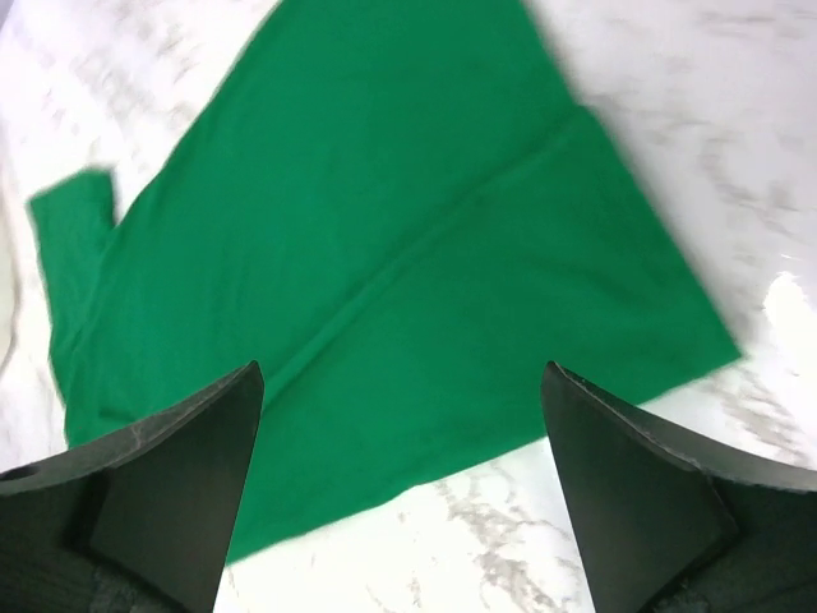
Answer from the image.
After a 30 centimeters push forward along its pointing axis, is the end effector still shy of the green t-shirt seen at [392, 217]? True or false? False
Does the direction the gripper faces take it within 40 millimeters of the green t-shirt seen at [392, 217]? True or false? False
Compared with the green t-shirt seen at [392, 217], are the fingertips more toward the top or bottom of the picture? Bottom
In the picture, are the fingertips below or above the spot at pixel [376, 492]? Above
